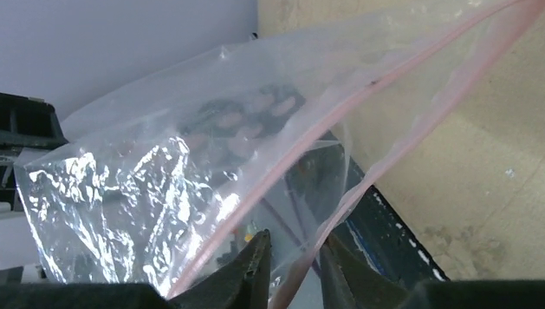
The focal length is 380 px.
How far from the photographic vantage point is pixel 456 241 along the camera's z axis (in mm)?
236

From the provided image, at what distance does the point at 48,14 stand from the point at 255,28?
0.343 m

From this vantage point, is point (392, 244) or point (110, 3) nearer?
point (392, 244)

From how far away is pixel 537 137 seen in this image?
0.167m

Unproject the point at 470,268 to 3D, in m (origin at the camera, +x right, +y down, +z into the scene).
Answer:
(0.124, 0.071, 0.226)

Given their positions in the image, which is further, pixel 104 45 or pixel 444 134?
pixel 104 45

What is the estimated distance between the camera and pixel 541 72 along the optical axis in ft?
0.523

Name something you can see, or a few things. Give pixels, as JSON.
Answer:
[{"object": "pale pink zipper", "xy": [444, 105]}]

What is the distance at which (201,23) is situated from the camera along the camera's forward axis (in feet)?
2.295

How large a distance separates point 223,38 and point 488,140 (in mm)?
606

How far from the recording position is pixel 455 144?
22.3cm

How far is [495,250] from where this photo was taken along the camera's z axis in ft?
0.665

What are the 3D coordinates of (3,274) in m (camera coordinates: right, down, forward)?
(-0.564, 0.253, 0.828)

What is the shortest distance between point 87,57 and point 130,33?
88 millimetres

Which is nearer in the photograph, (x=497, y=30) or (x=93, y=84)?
(x=497, y=30)

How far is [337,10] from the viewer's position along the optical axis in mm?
354

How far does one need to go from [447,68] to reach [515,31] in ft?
0.138

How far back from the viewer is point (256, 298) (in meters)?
0.087
